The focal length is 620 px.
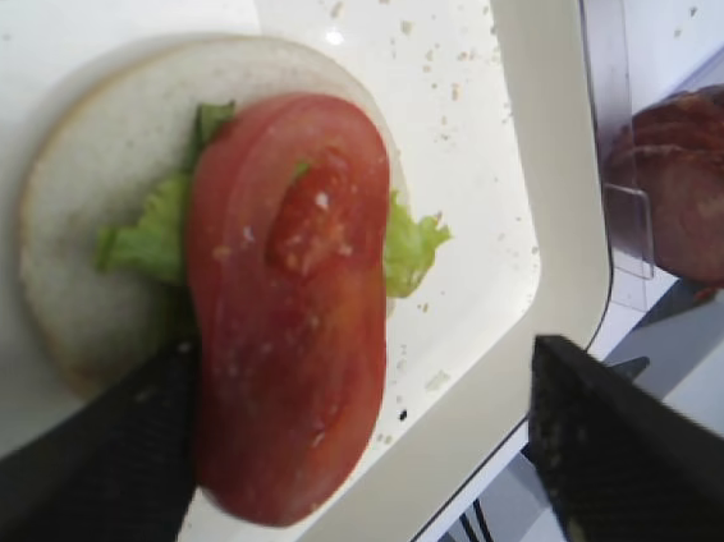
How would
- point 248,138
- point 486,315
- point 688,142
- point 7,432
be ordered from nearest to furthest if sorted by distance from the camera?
point 248,138, point 7,432, point 688,142, point 486,315

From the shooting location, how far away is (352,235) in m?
0.125

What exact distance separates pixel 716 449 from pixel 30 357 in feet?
0.409

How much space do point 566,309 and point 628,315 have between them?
0.279 ft

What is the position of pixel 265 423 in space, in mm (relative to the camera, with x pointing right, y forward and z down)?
(-17, 113, 27)

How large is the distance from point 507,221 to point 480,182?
0.077ft

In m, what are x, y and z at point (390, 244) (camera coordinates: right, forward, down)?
(0.007, 0.155, -0.007)

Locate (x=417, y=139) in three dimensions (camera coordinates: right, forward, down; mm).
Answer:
(16, 180, -38)

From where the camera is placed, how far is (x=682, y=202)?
0.668 feet

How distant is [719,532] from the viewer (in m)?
0.063

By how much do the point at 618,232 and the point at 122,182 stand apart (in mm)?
175

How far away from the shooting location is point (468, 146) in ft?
0.636

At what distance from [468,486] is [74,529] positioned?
0.534ft

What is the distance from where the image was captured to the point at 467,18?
176 millimetres

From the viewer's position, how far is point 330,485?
0.126 m

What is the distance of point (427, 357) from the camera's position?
0.216 meters

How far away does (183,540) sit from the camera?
0.176 meters

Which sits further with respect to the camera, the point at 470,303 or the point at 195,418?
the point at 470,303

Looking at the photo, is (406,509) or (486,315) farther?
(486,315)

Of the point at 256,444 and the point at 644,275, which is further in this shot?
the point at 644,275

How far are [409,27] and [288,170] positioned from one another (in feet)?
0.242

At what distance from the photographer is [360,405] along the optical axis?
0.130 m

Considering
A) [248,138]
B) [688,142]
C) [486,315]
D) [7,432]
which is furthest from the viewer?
[486,315]
